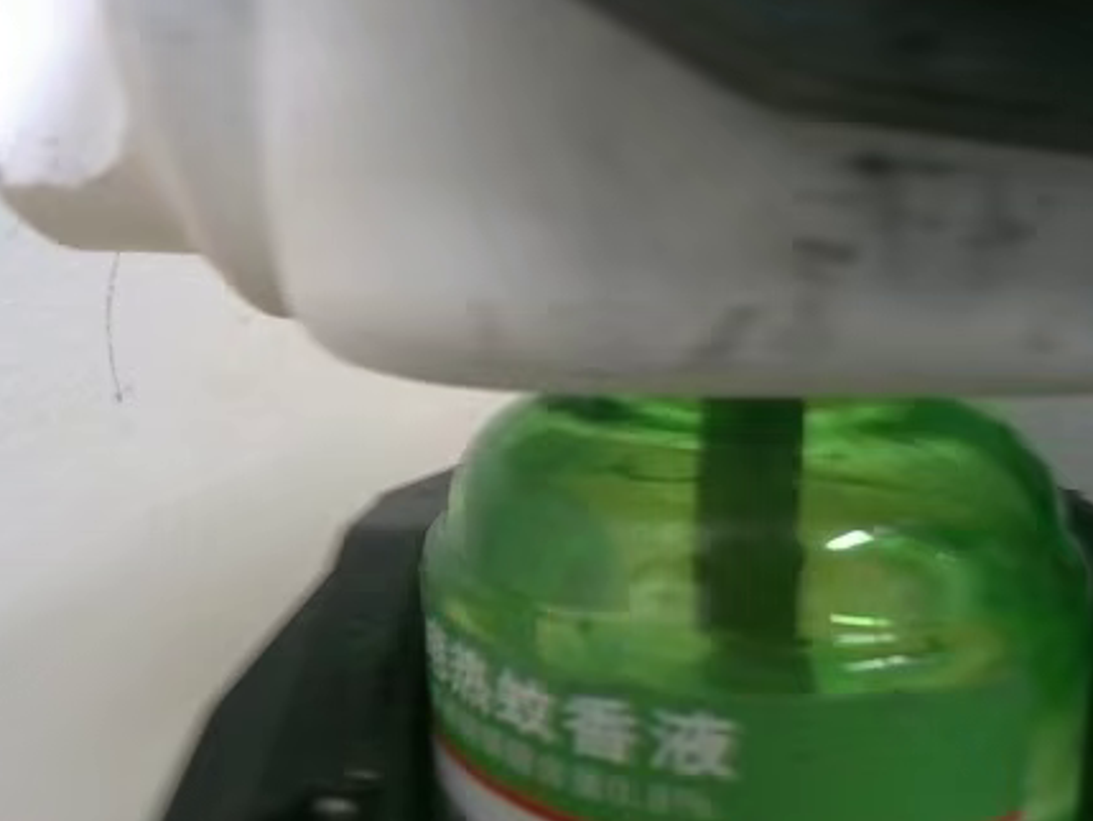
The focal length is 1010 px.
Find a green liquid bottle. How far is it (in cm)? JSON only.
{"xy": [763, 776], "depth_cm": 5.4}
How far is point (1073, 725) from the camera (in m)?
0.063
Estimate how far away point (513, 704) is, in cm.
5.8
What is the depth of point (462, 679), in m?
0.061
